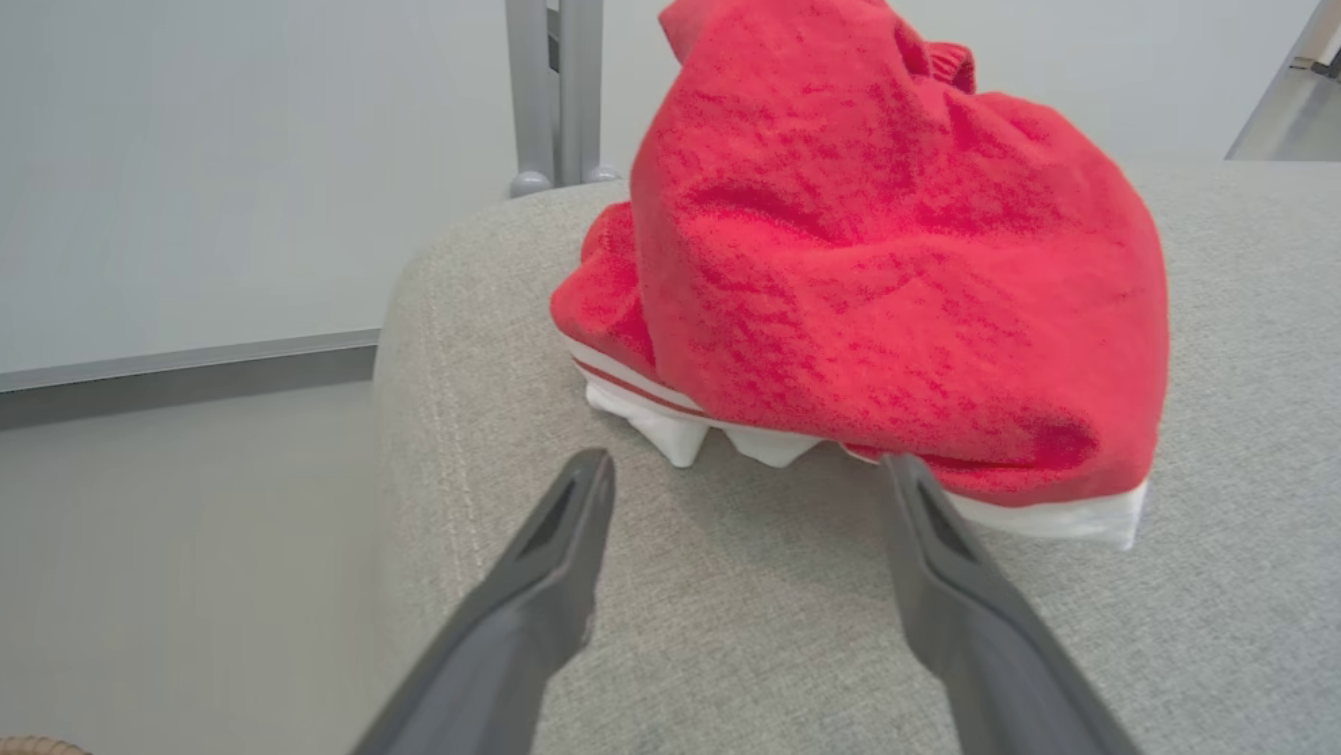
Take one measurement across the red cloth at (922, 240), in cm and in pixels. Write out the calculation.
Actual span: about 13.3 cm
Edge pixels: (646, 134), (1167, 334)
Apparent span = sqrt((1167 - 646)^2 + (334 - 134)^2) = 558 px
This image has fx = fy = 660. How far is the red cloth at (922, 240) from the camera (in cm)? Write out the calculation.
Depth = focal length * actual span / apparent span = 660 * 13.3 / 558 = 15.7 cm
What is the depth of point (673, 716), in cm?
17.3
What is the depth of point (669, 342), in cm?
17.0
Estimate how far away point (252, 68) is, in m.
0.491
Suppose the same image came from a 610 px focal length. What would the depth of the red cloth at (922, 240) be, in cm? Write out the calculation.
Depth = focal length * actual span / apparent span = 610 * 13.3 / 558 = 14.5 cm
